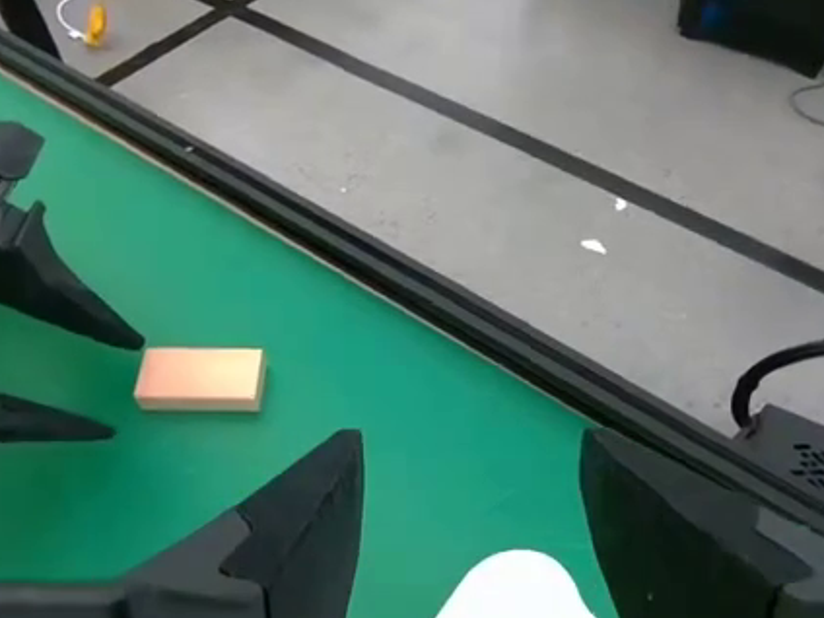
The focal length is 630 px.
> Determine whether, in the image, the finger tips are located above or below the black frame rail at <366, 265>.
The finger tips appear below the black frame rail at <366, 265> in the image.
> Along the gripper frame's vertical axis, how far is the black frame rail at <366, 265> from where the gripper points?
The TCP, moving up or down in the gripper frame to center on the black frame rail at <366, 265>, needs to go 1.1 inches down.
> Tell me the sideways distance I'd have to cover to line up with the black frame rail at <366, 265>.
For the black frame rail at <366, 265>: 1.4 inches left.
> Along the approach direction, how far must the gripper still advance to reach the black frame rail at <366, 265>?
Approximately 10.0 inches.
